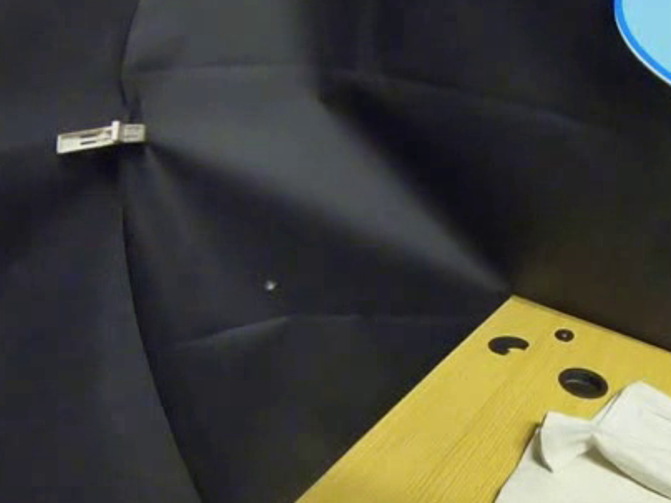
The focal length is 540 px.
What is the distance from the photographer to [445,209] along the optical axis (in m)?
0.623

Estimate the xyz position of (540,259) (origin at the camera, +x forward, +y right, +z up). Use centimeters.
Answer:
(58.2, 23.5, -0.8)

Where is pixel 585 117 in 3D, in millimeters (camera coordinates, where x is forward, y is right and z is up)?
(455, 222, 154)

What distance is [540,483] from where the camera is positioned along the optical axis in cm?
36.1

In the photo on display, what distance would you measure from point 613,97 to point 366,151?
0.935 feet

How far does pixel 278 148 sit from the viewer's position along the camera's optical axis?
2.002 feet

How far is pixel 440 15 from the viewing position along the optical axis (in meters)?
0.496

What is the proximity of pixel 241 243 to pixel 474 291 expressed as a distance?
0.302 metres

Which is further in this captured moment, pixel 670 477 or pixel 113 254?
pixel 113 254

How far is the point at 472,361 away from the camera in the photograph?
539 millimetres

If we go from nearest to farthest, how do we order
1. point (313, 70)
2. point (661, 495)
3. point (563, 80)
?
1. point (661, 495)
2. point (563, 80)
3. point (313, 70)

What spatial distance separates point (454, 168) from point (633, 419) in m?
0.361

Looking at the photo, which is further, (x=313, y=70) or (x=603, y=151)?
(x=313, y=70)

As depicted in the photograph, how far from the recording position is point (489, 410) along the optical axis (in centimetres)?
46.0

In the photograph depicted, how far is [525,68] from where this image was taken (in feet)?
1.542

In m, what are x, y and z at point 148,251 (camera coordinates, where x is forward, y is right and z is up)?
(0.616, -0.228, 0.010)

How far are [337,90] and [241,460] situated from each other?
1.829ft

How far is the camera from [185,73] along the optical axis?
553mm

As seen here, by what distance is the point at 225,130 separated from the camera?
0.590 meters

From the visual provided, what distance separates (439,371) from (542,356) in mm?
124

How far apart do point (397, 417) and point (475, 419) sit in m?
0.073

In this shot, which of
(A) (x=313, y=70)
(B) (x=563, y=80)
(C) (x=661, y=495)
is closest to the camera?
(C) (x=661, y=495)
